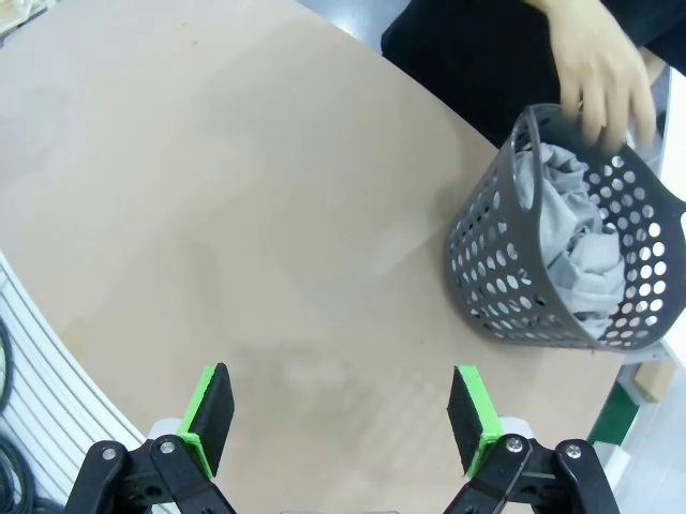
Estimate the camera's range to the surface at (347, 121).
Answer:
0.497 m from the camera.
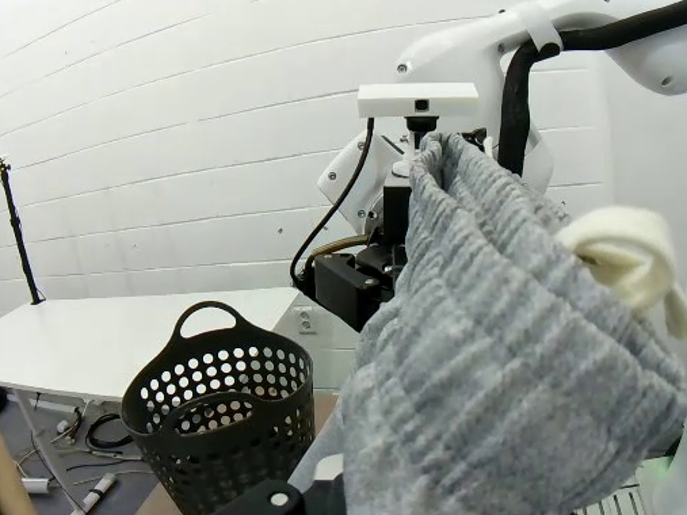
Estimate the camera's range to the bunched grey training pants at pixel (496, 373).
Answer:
0.075 m from the camera.
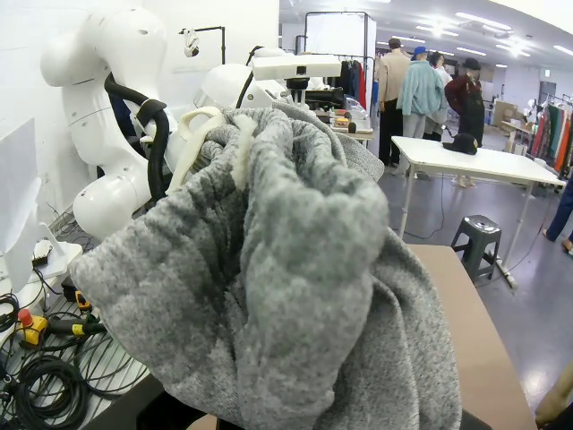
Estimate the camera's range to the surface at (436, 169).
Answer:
1.644 m from the camera.
